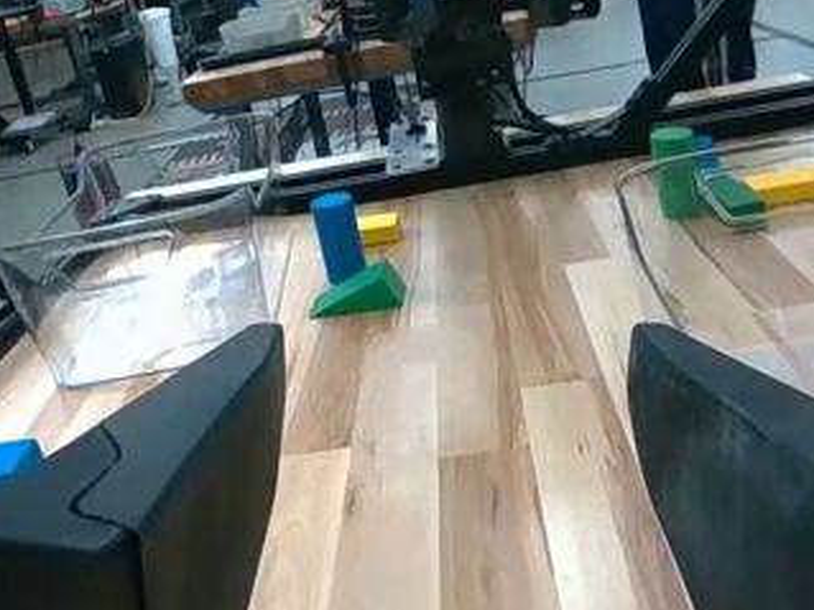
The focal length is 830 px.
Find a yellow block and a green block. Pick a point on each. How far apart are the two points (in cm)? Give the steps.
Yellow block: at (807, 185), depth ≈ 58.9 cm
Green block: at (371, 292), depth ≈ 56.2 cm
Offset across the image ≈ 32.0 cm
Depth offset = 58.9 − 56.2 = 2.7 cm
Distance = √(offset across the image² + depth offset²) = √(32.0² + 2.7²) = 32.1 cm
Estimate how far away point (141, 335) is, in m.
0.547
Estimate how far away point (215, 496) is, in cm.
7.4
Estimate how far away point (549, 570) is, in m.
0.318
